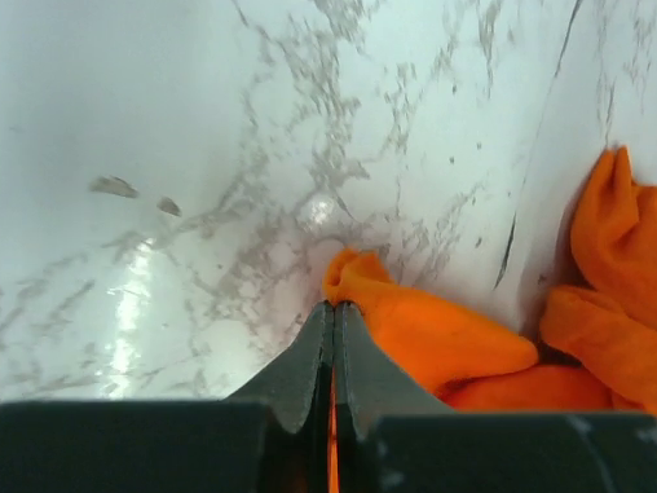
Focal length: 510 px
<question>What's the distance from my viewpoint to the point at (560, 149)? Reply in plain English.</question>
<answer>About 335 millimetres.</answer>
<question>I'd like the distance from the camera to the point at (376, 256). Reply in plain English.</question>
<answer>Approximately 251 millimetres.</answer>
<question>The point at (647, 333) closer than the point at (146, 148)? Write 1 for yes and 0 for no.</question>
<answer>0</answer>
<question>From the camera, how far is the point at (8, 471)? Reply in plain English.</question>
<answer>31 millimetres or so.</answer>
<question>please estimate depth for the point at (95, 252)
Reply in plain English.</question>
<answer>Around 181 millimetres.</answer>
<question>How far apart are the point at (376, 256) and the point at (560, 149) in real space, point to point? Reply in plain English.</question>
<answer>It comes to 171 millimetres.</answer>
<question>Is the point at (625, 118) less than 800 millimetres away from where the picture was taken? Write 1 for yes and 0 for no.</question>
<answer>1</answer>
